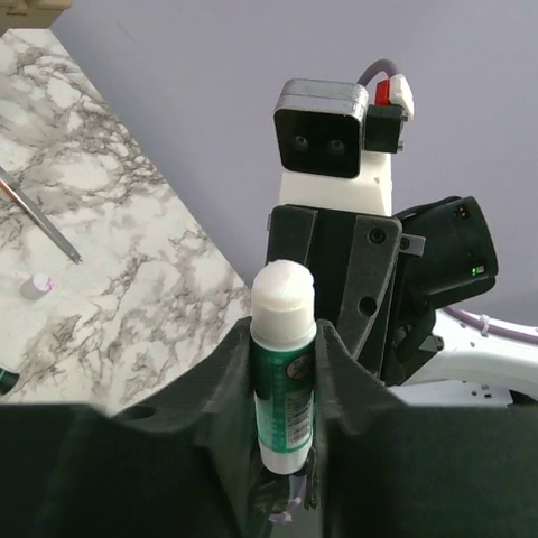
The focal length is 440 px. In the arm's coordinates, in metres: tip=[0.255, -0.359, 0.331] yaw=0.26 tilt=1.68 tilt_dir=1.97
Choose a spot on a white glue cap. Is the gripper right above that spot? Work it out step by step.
White glue cap: pixel (284, 290)
Going straight down, the gripper lands: left of the picture
Error right in the picture ≈ -0.025 m, after correcting for the viewing angle (in raw pixels, the point is right of the landing spot)
Error up in the picture ≈ -0.016 m
Picture right, in the arm's axes = (cos(yaw), sin(yaw)) = (cos(0.26), sin(0.26)) = (0.966, 0.257)
Picture up, in the arm's axes = (-sin(yaw), cos(yaw)) = (-0.257, 0.966)
Move = error right * picture right + error up * picture up = -0.025 * (0.966, 0.257) + (-0.016) * (-0.257, 0.966) = (-0.020, -0.022) m
Goal = tip + move = (0.255, -0.359) + (-0.020, -0.022) = (0.235, -0.381) m
Distance to move = sqrt((-0.020)^2 + (-0.022)^2) = 0.030 m
Lined up (within 0.02 m)? 0.030 >= 0.02, so no
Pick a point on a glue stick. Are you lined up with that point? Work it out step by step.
Glue stick: pixel (284, 327)
Going straight down, the gripper lands: left of the picture
Error right in the picture ≈ -0.018 m, after correcting for the viewing angle (in raw pixels, the point is right of the landing spot)
Error up in the picture ≈ -0.020 m
Picture right, in the arm's axes = (cos(yaw), sin(yaw)) = (cos(0.26), sin(0.26)) = (0.966, 0.257)
Picture up, in the arm's axes = (-sin(yaw), cos(yaw)) = (-0.257, 0.966)
Move = error right * picture right + error up * picture up = -0.018 * (0.966, 0.257) + (-0.020) * (-0.257, 0.966) = (-0.012, -0.024) m
Goal = tip + move = (0.255, -0.359) + (-0.012, -0.024) = (0.243, -0.383) m
Distance to move = sqrt((-0.012)^2 + (-0.024)^2) = 0.027 m
Lined up (within 0.02 m)? 0.027 >= 0.02, so no
